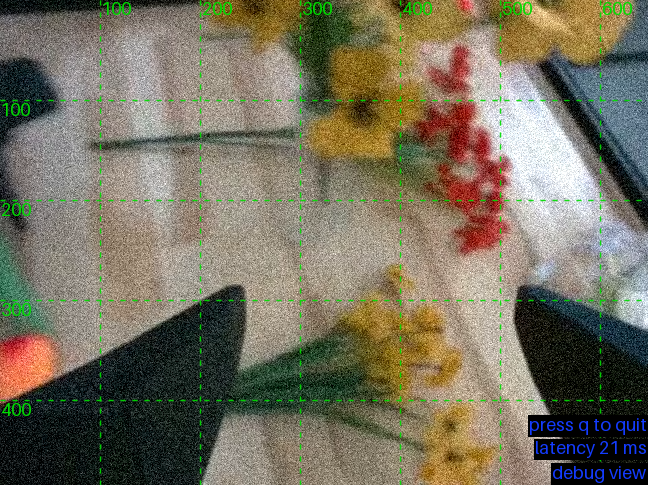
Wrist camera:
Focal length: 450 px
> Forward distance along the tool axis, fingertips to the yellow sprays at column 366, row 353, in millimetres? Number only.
173
